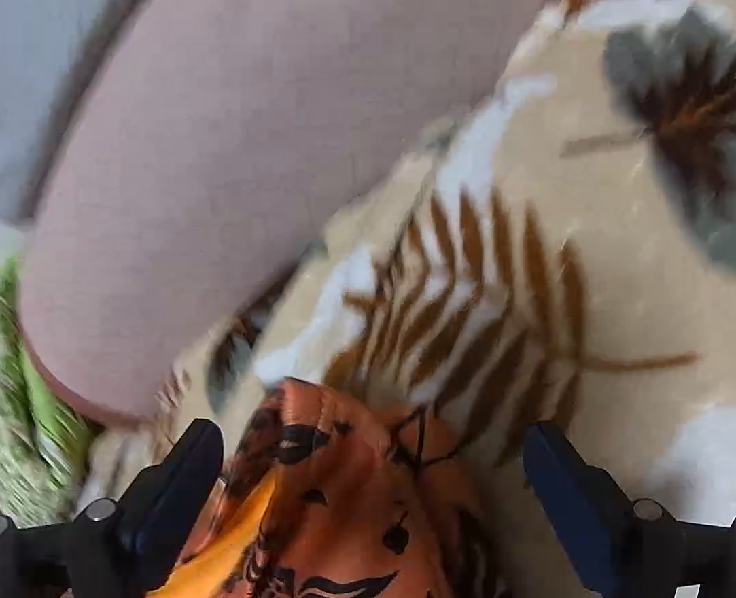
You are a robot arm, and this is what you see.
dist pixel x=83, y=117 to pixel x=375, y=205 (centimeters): 30
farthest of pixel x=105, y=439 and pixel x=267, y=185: pixel x=105, y=439
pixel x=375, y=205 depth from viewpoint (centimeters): 29
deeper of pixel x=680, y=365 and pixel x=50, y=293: pixel x=50, y=293
